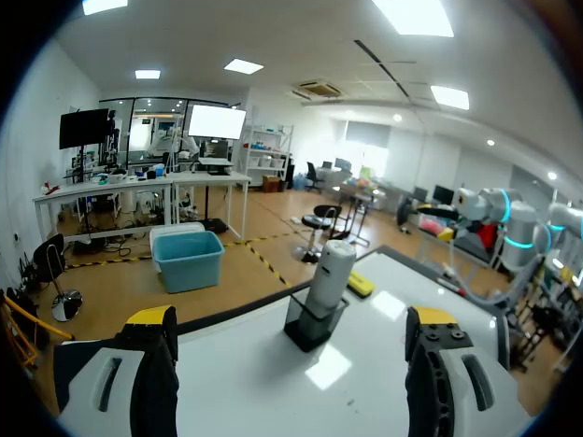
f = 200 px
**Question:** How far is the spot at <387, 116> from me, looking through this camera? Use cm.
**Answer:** The camera is 389.5 cm from the spot at <387, 116>.

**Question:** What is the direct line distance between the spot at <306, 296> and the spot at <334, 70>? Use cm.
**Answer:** Estimated: 346.4 cm.

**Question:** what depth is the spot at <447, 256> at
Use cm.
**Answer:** It's about 265.3 cm away.

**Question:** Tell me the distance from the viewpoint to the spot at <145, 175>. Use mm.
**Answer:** Somewhere near 1461 mm.

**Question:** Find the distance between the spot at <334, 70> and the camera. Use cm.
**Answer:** 253.2 cm, roughly.

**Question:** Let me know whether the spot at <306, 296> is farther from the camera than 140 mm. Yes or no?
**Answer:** yes

